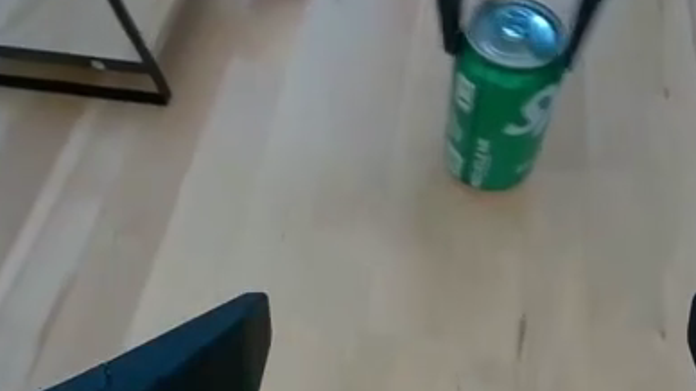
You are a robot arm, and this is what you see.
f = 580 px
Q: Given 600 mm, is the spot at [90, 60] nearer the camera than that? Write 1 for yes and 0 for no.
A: 1
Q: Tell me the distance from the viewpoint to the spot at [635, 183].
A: Approx. 396 mm.
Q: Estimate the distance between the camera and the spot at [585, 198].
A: Approx. 393 mm.
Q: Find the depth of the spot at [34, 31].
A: Approx. 442 mm.
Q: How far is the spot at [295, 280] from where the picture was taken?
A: Approx. 379 mm.
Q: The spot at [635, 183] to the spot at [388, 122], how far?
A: Approx. 186 mm.
